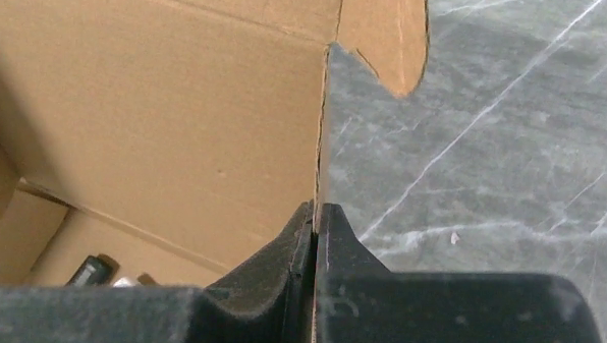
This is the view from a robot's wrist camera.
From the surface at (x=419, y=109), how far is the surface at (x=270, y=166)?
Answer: approx. 0.188 meters
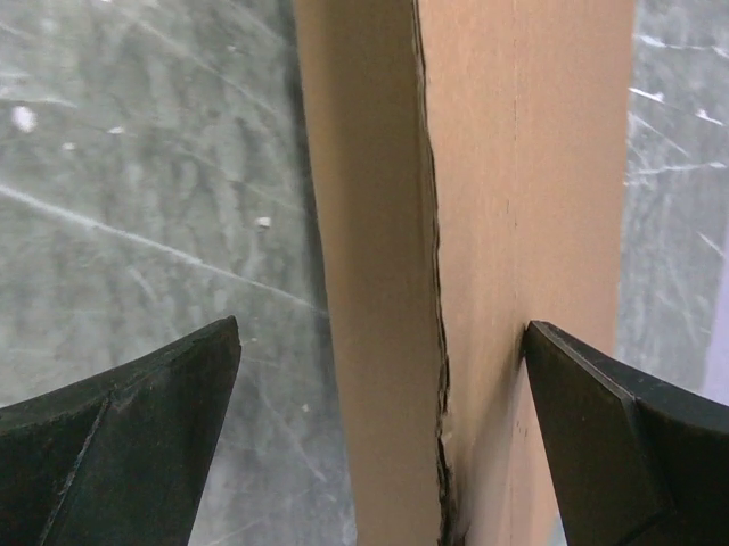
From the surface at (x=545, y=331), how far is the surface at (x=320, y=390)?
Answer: approx. 0.159 meters
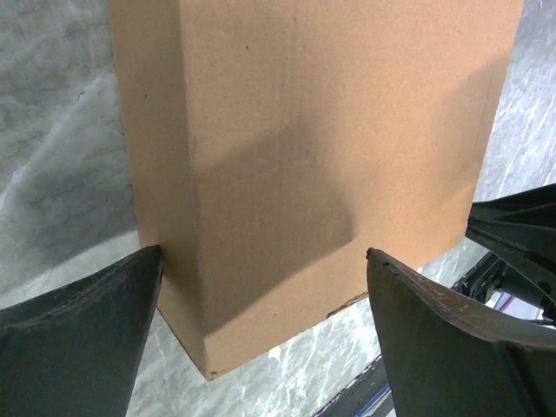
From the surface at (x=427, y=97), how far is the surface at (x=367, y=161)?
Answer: approx. 0.041 meters
